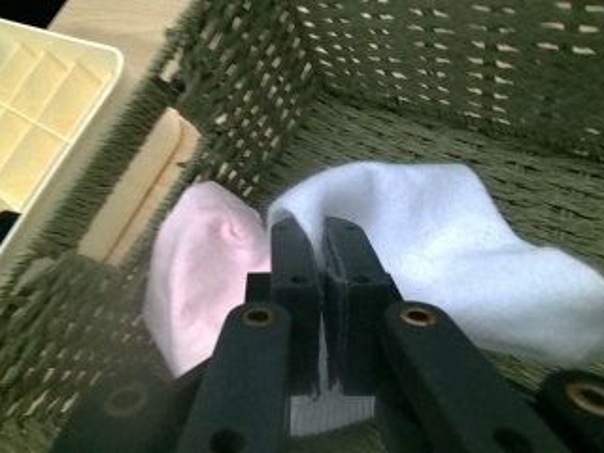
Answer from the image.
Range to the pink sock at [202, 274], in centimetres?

Looks like 18.7 centimetres.

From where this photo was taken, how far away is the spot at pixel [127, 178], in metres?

0.288 metres, roughly.

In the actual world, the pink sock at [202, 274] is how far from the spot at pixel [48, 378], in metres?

~0.091 metres

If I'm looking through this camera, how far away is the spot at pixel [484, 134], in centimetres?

It's about 22.5 centimetres away.

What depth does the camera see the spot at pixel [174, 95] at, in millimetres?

184 millimetres or so.

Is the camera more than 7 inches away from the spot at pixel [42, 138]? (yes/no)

yes

